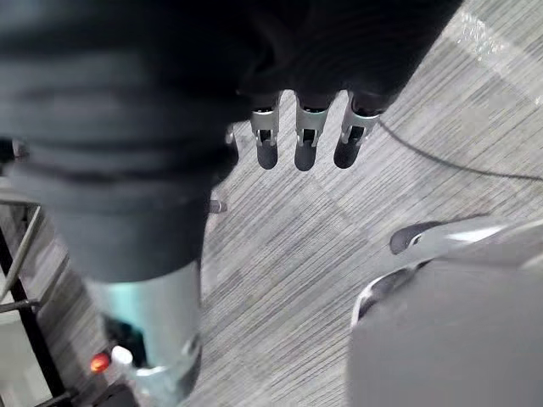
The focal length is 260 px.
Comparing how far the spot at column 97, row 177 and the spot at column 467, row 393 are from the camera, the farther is the spot at column 467, row 393.
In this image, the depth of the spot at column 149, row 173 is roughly six centimetres.
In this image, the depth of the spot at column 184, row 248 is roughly eight centimetres.
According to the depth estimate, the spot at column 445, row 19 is eight centimetres from the camera.
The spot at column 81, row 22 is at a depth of five centimetres.
